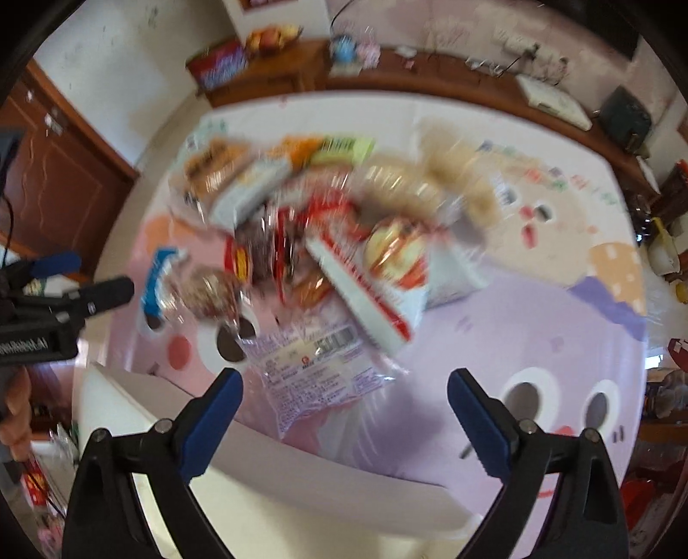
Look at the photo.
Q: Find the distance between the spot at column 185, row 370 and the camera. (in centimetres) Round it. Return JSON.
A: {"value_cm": 21}
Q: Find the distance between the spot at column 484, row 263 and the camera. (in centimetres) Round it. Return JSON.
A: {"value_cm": 20}
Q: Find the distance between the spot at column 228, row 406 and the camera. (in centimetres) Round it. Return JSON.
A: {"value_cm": 10}
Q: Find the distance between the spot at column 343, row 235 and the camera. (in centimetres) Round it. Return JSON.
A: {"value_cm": 17}
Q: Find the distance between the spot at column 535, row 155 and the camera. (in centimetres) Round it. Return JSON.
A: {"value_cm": 22}
